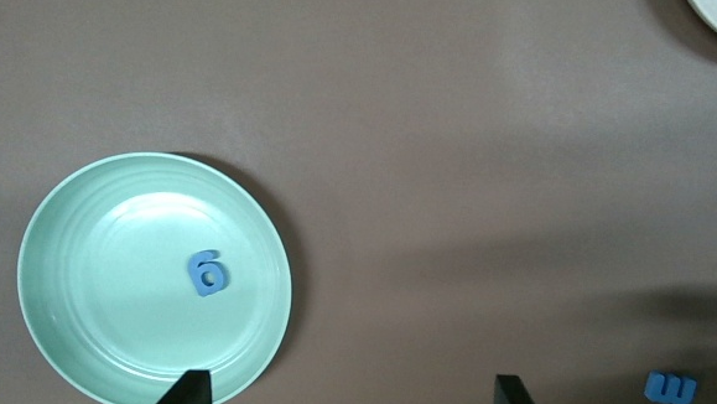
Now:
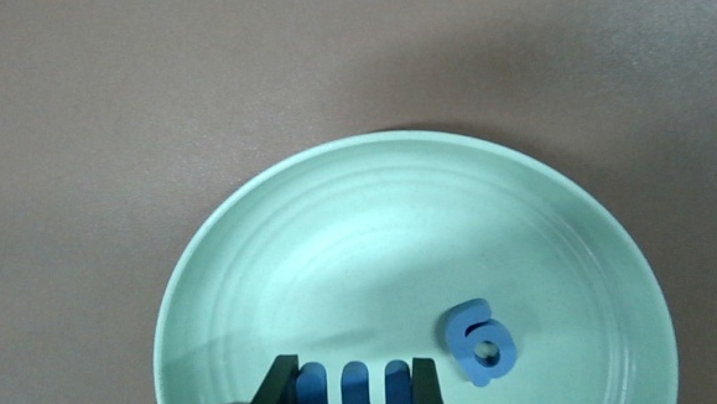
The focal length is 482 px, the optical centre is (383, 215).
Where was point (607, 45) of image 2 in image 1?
[295, 133]
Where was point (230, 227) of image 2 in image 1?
[80, 185]
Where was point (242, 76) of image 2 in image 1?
[106, 108]
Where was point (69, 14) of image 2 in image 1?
[16, 54]
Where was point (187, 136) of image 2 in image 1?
[70, 133]
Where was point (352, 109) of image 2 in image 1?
[162, 138]
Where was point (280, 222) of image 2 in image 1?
[110, 188]
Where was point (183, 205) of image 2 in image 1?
[60, 169]
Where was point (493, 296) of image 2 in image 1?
[219, 250]
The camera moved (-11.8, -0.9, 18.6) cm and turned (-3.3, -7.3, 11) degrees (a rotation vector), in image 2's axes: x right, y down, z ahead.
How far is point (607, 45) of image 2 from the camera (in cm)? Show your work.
Same point in image 1: (295, 133)
Lens distortion: small
With the camera's turn undone = (295, 133) rotated by (3.3, 7.3, -11) degrees = (340, 118)
Parallax in x = 340 - 607 = -267 px
Pixels from centre = 340 - 383 = -43 px
Depth = (focal length * move right - pixels from centre * move ahead) / parallax = (482 * (-11.8) - (-43) * 18.6) / (-267) = (-5687.6 - (-799.8)) / (-267) = -4887.8 / (-267) = 18.3 cm
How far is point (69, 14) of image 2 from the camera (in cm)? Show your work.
Same point in image 1: (16, 54)
Lens distortion: small
With the camera's turn undone = (16, 54) rotated by (3.3, 7.3, -11) degrees = (76, 101)
Parallax in y = 101 - 14 = 87 px
Pixels from centre = 101 - 215 = -114 px
Depth = (focal length * move down - pixels from centre * move ahead) / parallax = (482 * (-0.9) - (-114) * 18.6) / 87 = (-433.8 - (-2120.4)) / 87 = 1686.6 / 87 = 19.4 cm
